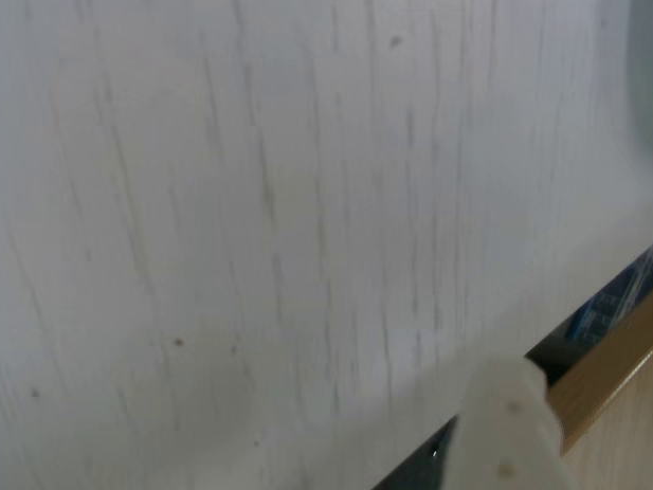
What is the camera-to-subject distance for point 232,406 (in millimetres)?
221

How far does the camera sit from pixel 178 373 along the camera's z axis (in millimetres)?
204

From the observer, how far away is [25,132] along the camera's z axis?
0.511 feet

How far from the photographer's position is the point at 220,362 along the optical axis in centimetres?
21.2

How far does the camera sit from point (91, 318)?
0.182m

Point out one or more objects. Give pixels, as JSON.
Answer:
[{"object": "wooden board", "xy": [616, 373]}]
